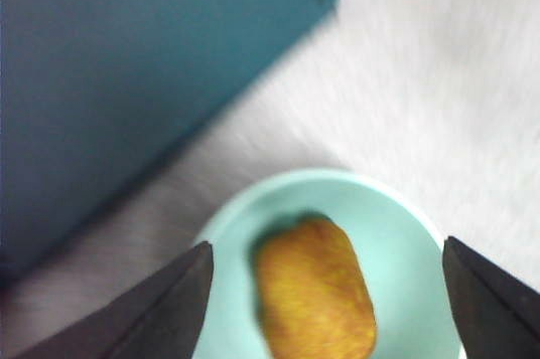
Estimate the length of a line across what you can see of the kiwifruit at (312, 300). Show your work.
True span ≈ 5.1 cm
Opposite edges: (259, 318), (365, 283)
Span in pixels = √((365 − 259)² + (318 − 283)²) = 112 px
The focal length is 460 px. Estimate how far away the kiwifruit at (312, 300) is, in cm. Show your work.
Depth = focal length × true span ÷ span in pixels = 460 × 5.1 ÷ 112 = 20.9 cm
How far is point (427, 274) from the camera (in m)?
0.216
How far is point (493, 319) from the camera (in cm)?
9.1
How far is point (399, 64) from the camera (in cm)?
29.8
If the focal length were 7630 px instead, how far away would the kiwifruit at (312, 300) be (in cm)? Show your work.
Depth = focal length × true span ÷ span in pixels = 7630 × 5.1 ÷ 112 = 347.4 cm
